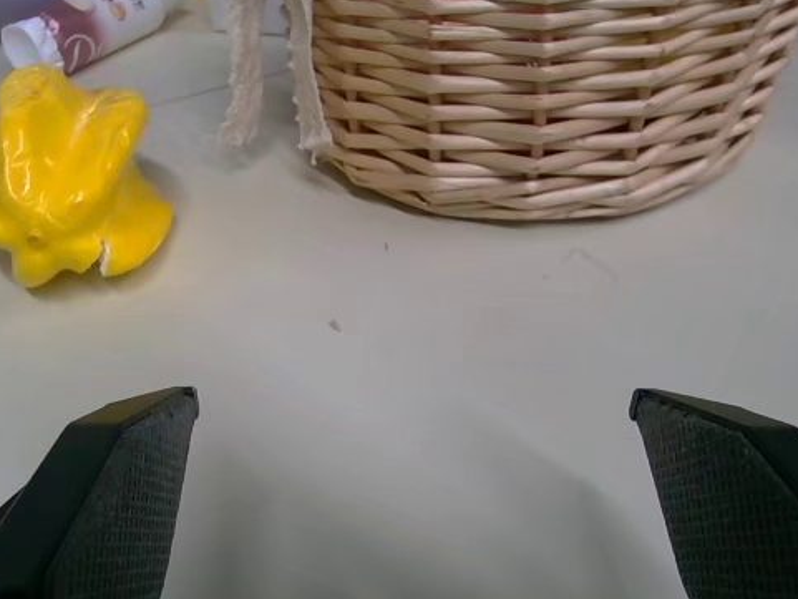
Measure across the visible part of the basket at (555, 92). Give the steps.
Actual size ≈ 16.1 cm
Edges: (319, 92), (772, 92)
Size in the image = 772 − 319 = 453 px
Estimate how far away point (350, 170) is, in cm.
24.2
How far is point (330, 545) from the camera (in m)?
0.138
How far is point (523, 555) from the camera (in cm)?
13.4
